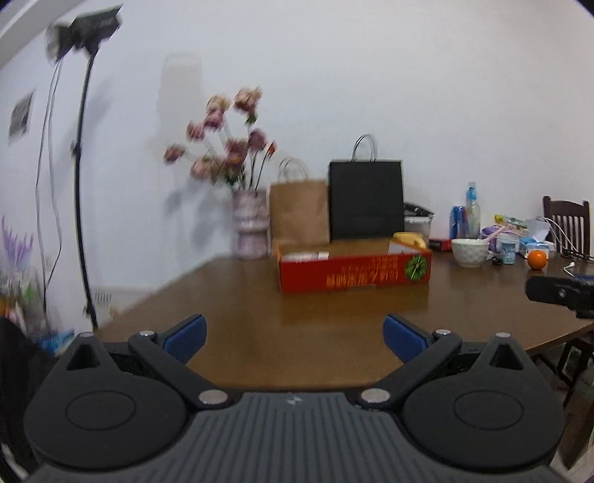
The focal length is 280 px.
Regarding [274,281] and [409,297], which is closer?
[409,297]

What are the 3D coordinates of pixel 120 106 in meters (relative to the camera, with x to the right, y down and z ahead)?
(-0.829, -0.669, 0.996)

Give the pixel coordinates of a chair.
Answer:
(566, 223)

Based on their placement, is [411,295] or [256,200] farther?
[256,200]

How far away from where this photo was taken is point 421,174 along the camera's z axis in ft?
3.21

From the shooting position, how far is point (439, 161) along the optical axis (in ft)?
3.16

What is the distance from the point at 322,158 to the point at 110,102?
1.08 meters

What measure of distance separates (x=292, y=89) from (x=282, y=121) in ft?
0.46

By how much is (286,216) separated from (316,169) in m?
0.21

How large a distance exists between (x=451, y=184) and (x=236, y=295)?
0.93 m

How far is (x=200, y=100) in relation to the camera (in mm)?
981

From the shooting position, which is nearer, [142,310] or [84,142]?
[142,310]

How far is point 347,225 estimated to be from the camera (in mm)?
915

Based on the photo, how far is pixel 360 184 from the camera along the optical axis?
35.31 inches

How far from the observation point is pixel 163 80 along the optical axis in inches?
38.23

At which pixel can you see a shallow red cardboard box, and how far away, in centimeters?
(355, 275), 53.5 centimeters

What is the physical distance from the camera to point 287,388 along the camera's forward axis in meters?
0.25

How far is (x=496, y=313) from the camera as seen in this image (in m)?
0.36

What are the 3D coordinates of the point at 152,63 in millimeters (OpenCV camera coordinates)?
(-670, -863, 958)
